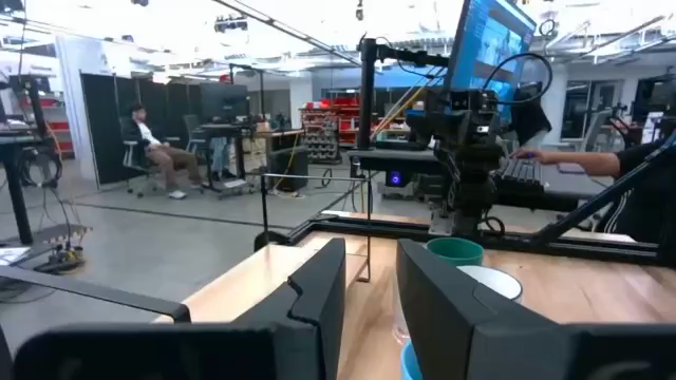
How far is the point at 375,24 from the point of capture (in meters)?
4.170

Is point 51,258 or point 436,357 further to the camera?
point 51,258

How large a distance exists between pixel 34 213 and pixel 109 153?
52.20 inches

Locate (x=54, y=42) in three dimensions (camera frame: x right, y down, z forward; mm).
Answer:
(-3355, -1762, 3961)

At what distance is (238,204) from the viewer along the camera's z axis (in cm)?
361.9

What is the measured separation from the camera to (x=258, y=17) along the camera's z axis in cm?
412.0

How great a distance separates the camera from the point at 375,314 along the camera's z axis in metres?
0.428

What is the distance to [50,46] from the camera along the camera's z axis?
400.5 centimetres

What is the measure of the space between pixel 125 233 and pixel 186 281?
4.215ft

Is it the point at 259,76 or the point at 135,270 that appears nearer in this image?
the point at 135,270

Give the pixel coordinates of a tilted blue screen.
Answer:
(492, 42)

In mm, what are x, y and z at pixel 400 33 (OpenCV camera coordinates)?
(734, -1959, 4168)

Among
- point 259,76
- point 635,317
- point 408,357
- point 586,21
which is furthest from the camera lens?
point 259,76

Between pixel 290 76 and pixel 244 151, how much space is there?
1.207m

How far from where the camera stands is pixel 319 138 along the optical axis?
14.129 feet

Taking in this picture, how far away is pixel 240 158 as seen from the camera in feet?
14.354

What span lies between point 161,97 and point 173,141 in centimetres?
61.3

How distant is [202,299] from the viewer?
15.95 inches

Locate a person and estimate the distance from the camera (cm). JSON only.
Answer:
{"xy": [160, 153], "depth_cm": 424.5}
